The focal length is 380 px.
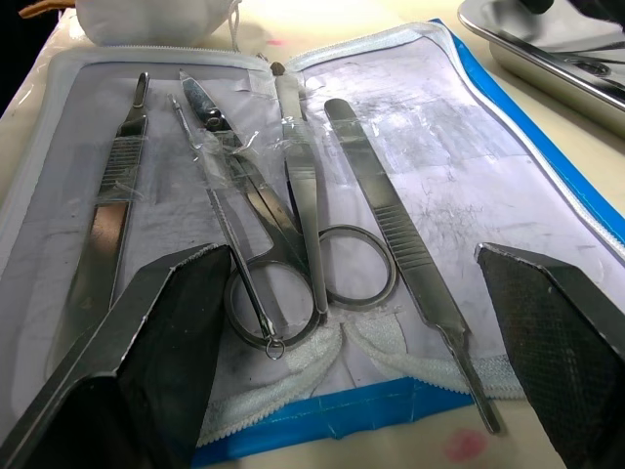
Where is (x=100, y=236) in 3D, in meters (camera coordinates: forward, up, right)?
(0.102, -0.002, -0.057)

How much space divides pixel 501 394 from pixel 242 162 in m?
0.096

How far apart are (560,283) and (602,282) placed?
43mm

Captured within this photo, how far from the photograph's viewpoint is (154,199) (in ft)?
0.371

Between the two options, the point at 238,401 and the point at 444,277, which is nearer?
the point at 238,401

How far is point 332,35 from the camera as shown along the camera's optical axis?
207 millimetres

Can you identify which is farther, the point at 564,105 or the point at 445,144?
the point at 564,105

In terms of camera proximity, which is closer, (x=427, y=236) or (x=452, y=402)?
(x=452, y=402)

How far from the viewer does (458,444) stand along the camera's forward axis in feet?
0.255

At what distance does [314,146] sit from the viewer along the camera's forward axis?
135 millimetres

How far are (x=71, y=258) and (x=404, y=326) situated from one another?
8.7 centimetres

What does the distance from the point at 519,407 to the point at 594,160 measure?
99mm

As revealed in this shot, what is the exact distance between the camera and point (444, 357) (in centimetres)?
8.7

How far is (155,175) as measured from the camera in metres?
0.119

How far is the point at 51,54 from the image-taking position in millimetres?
165

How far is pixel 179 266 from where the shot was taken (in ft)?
0.252

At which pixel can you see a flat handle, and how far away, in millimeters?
(391, 230), 111 millimeters

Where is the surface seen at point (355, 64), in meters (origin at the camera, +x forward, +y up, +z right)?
(0.177, 0.077, 0.020)
